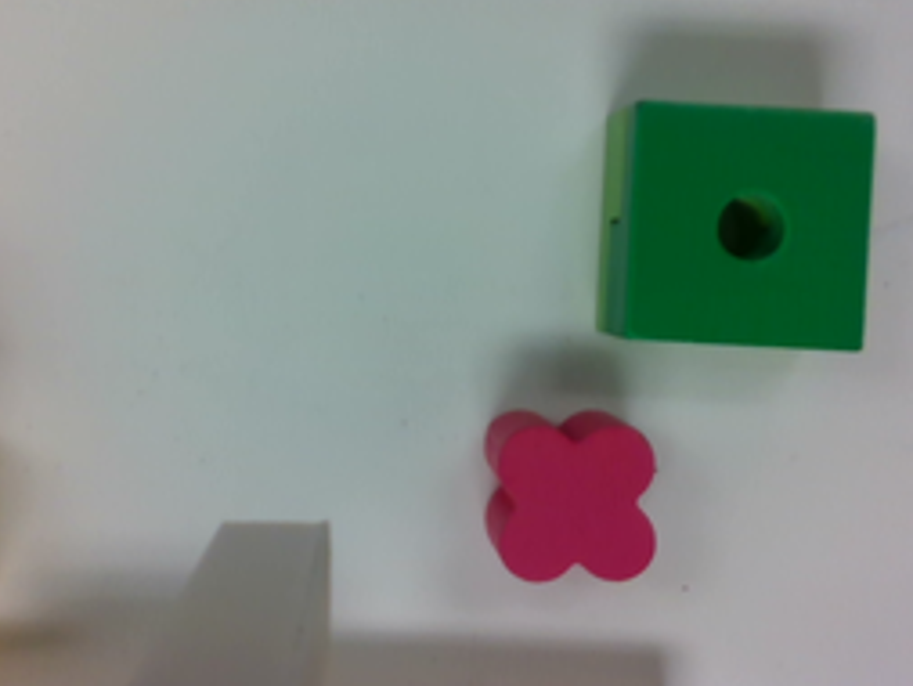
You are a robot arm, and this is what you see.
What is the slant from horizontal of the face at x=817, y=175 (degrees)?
1 deg.
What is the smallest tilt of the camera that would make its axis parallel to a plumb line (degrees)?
8 deg.
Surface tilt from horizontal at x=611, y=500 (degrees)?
0 deg.
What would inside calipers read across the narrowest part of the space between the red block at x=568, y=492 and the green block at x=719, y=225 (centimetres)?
2 centimeters.
